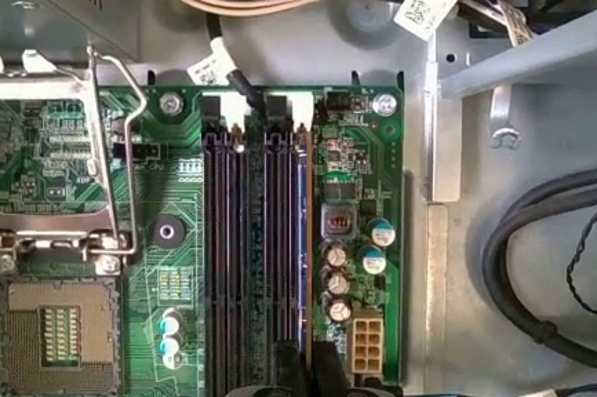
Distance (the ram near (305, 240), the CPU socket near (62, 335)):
91 mm
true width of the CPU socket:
39 mm
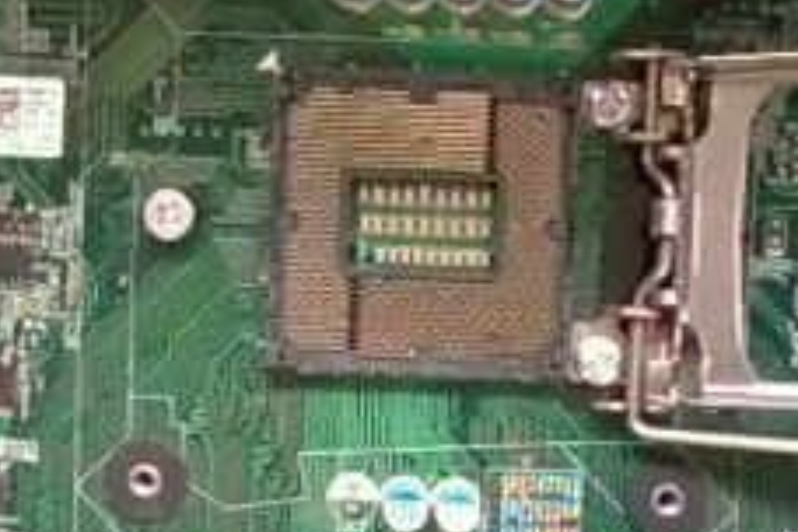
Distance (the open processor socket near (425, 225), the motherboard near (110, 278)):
45 mm
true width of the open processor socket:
40 mm
